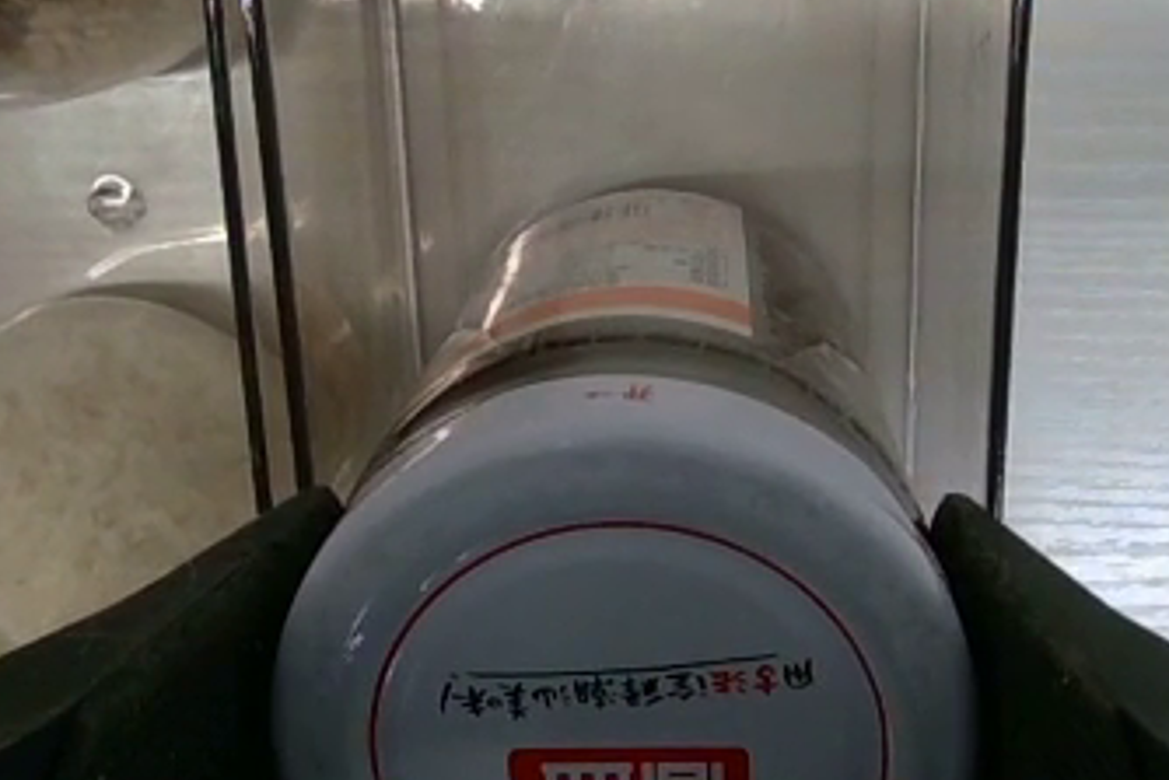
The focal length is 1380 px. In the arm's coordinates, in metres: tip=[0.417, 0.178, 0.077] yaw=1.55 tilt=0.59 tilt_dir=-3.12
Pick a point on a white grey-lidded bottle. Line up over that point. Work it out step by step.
White grey-lidded bottle: pixel (624, 662)
Where the gripper would land: (635, 523)
Offset right in the image ≈ 0.003 m
Offset up in the image ≈ 0.004 m
Image right, in the arm's axes = (cos(yaw), sin(yaw)) = (cos(1.55), sin(1.55)) = (0.021, 1.000)
Image up, in the arm's axes = (-sin(yaw), cos(yaw)) = (-1.000, 0.021)
Move = offset right * image right + offset up * image up = 0.003 * (0.021, 1.000) + 0.004 * (-1.000, 0.021) = (-0.004, 0.003) m
Goal = tip + move = (0.417, 0.178) + (-0.004, 0.003) = (0.413, 0.181) m
Distance to move = sqrt((-0.004)^2 + 0.003^2) = 0.005 m
Lined up already (within 0.02 m)? 0.005 < 0.02, so yes
